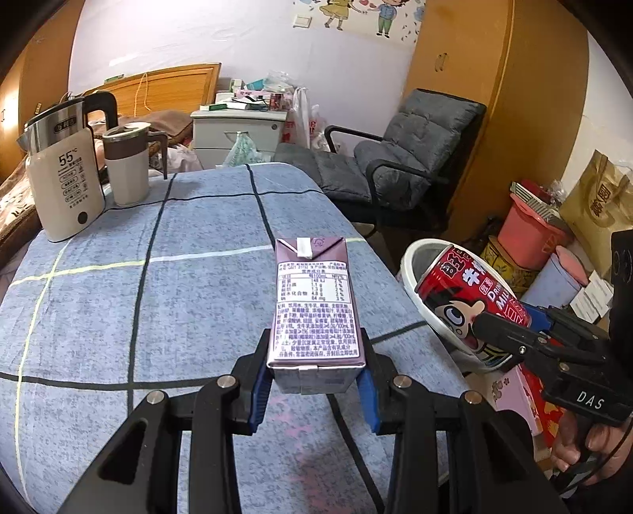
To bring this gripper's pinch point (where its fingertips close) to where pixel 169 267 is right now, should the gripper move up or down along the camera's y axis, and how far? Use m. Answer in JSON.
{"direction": "up", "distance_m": 0.040}

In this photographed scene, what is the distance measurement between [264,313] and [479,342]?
185 mm

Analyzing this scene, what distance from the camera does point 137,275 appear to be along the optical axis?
8.87 inches

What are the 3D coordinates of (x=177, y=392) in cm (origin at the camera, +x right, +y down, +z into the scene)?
(-10.6, 9.5, 15.2)

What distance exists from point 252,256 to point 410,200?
0.586 metres

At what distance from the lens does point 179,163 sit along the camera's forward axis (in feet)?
2.381

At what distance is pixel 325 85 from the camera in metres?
1.067

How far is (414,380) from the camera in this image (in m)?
0.076

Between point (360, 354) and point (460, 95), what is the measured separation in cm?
98.1

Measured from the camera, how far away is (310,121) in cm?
107.9

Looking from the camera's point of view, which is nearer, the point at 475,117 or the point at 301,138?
the point at 475,117

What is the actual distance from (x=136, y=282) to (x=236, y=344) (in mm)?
140

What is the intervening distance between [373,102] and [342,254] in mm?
1449

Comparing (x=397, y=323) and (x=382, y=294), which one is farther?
(x=382, y=294)

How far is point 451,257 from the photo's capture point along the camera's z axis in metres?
0.146

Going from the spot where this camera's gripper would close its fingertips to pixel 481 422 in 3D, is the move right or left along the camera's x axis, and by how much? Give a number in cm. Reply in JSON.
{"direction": "right", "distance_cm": 5.2}

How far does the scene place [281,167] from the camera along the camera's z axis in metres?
0.513

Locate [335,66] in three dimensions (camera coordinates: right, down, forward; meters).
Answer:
(0.126, -1.142, 0.990)

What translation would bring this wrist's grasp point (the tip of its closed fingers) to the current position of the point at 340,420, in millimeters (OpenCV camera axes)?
(21, 80, 33)

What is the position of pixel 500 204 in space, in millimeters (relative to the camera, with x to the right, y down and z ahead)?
(714, -258, 699)

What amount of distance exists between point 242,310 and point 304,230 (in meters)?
0.160

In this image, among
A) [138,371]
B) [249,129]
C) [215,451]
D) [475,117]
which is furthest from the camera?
[249,129]

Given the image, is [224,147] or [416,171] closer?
[416,171]

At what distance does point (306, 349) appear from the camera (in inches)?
3.40

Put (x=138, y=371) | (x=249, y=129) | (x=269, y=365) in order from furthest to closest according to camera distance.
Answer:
(x=249, y=129) > (x=138, y=371) > (x=269, y=365)

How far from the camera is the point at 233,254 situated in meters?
0.280

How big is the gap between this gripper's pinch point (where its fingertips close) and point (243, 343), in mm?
96
